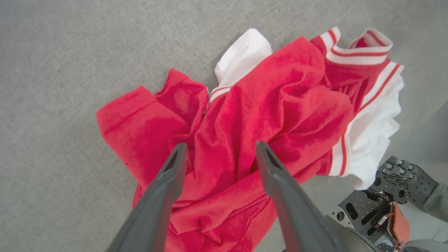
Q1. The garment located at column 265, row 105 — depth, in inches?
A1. That's 5.4 in.

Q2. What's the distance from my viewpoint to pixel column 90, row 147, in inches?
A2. Depth: 6.9 in.

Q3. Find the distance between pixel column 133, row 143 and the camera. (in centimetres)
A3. Around 15.0 cm.

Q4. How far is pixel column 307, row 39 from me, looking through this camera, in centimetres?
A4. 18.9 cm, roughly.

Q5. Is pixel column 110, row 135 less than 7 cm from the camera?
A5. no

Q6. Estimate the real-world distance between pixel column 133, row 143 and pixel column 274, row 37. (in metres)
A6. Looks like 0.178 m.

